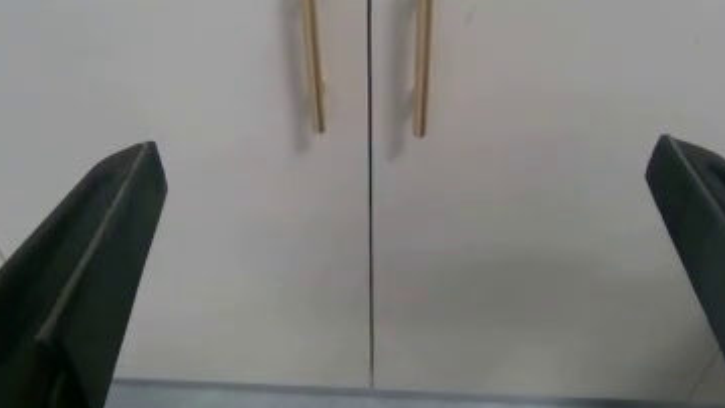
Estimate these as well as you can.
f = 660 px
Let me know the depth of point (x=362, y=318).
71.9 cm

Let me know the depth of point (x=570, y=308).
68.7 cm

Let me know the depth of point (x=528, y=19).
45.1 cm

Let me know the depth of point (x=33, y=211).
62.4 cm

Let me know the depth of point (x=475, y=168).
55.3 cm

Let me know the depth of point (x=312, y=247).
63.8 cm

